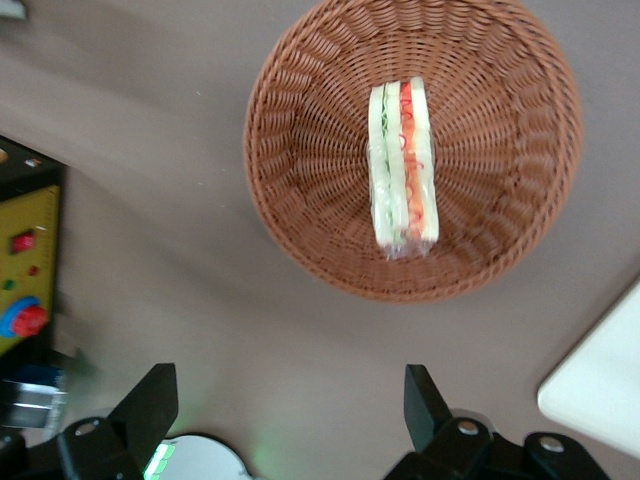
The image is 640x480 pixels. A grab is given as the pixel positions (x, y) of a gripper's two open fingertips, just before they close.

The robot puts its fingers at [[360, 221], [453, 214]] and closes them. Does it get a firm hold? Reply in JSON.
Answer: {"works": true}

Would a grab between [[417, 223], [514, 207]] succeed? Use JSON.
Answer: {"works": false, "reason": "finger_hits_object"}

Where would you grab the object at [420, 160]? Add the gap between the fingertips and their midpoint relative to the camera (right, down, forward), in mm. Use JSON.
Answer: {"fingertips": [[359, 174], [446, 157]], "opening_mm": 71, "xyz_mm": [65, -65, 321]}

